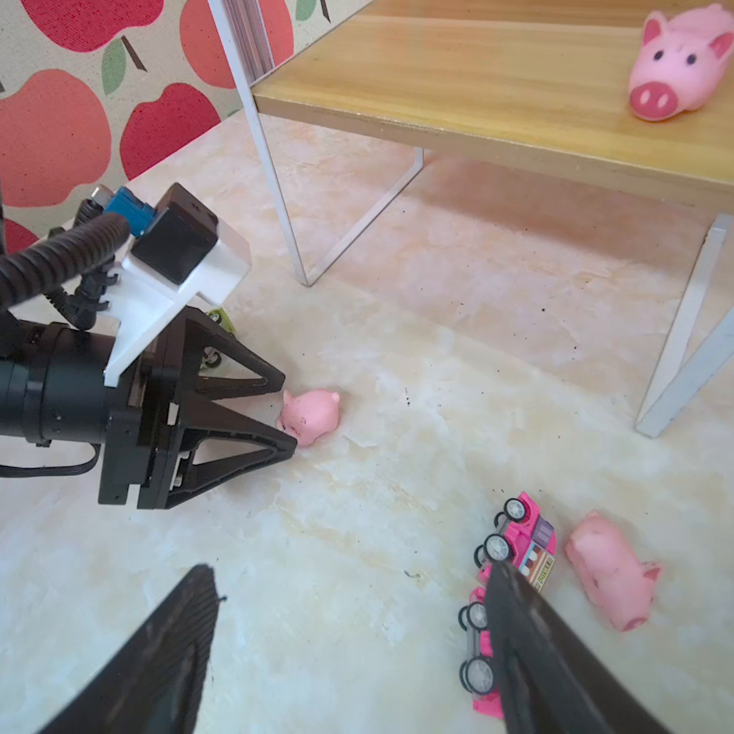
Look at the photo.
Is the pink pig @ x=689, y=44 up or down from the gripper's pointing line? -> Move the gripper up.
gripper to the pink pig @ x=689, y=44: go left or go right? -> Right, that's it.
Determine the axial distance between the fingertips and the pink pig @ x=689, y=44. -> That'd be 127 millimeters.
